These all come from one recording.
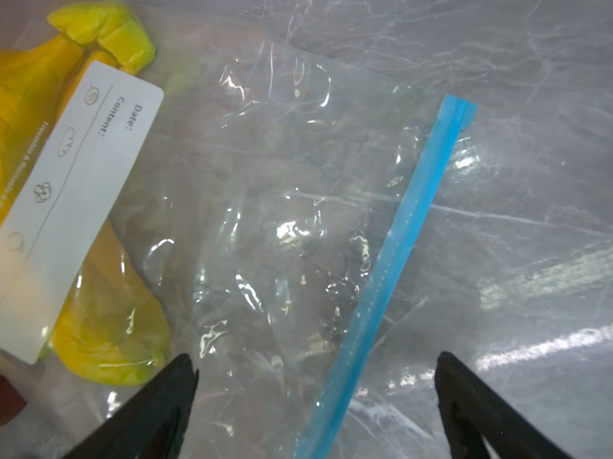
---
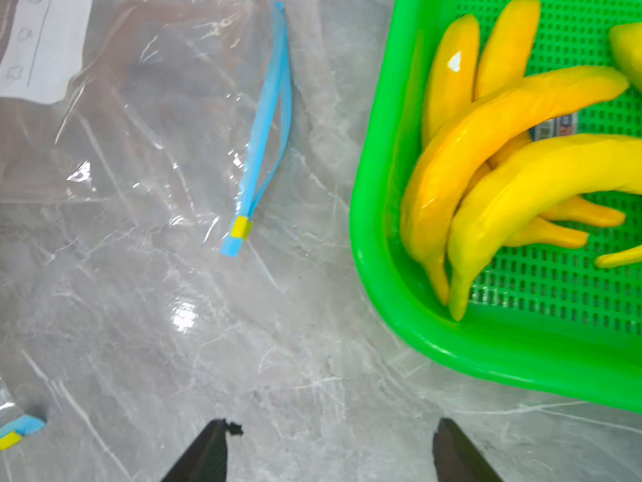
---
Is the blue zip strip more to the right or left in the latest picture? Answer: left
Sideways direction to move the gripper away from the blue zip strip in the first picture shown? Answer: left
